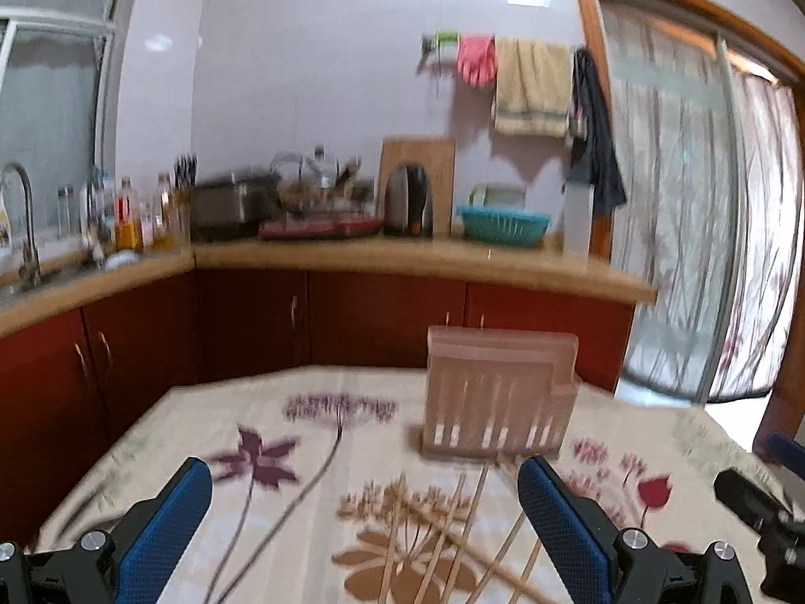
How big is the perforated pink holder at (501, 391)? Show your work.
True size ≈ 14.4 cm
Opposite edges: (498, 454), (504, 330)
Size in pixels = sqrt((504 - 498)^2 + (454 - 330)^2) = 124 px
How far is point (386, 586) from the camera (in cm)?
26.3
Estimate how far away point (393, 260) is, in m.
0.736
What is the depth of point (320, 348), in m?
0.884
